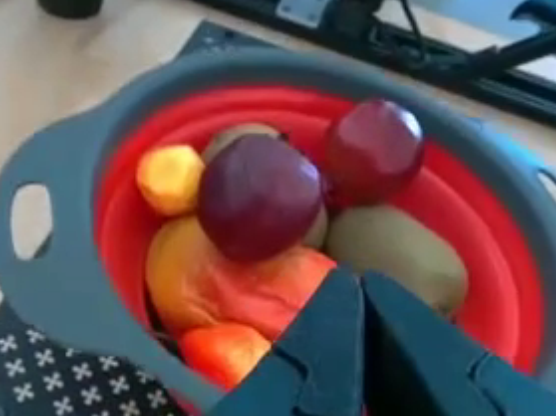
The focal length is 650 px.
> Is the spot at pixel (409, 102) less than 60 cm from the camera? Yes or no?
yes
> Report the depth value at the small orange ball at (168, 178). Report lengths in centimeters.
25.4 cm
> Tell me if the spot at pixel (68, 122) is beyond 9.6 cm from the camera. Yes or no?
yes
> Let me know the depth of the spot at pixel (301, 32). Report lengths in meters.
0.726 m
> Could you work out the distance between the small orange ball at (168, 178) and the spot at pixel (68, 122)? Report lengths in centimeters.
4.3 cm
